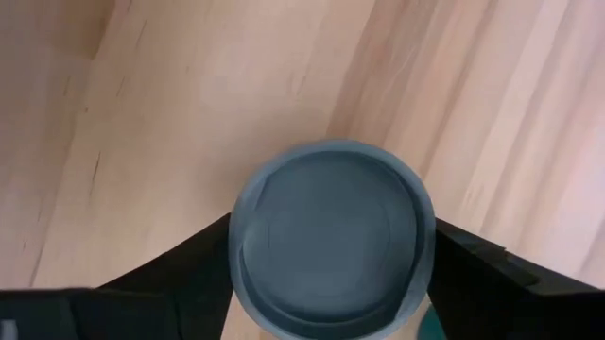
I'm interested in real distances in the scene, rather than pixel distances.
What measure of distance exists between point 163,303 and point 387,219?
0.069m

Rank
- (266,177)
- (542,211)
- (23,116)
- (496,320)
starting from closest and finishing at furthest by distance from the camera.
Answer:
(496,320) < (266,177) < (23,116) < (542,211)

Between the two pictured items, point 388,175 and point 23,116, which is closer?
point 388,175

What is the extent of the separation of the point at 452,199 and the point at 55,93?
201mm

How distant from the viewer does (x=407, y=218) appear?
0.098 metres

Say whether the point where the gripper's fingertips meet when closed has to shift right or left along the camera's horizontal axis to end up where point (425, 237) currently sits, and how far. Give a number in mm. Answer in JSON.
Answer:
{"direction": "right", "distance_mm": 27}

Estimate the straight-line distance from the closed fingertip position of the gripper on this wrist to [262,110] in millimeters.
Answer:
68

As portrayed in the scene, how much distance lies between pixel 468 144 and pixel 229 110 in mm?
121

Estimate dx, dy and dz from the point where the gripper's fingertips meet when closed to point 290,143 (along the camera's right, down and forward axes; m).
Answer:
(-0.015, -0.033, 0.041)

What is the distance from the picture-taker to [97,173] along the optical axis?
0.147 meters

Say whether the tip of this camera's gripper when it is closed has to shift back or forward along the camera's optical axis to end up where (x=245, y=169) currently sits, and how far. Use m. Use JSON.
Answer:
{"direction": "forward", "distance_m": 0.042}

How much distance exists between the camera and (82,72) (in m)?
0.140

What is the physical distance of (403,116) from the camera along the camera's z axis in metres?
0.151

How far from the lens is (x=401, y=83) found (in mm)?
148

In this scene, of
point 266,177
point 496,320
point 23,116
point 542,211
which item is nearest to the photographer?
point 496,320

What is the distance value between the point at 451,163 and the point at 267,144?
0.094m

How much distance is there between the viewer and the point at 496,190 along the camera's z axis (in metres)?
0.159

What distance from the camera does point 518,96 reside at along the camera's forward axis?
0.498 feet

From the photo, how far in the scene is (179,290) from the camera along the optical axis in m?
0.061

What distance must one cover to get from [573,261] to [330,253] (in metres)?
0.158

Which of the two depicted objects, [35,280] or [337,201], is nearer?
[337,201]

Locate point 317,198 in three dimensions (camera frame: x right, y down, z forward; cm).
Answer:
(0.6, 0.8, 9.8)

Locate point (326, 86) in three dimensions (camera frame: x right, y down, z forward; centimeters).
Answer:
(1.3, -4.2, 14.7)

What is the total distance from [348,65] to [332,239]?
88mm

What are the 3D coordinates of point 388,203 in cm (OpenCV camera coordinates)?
(2.8, 1.0, 9.8)

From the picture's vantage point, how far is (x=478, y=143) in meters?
0.155

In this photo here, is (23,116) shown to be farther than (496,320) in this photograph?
Yes
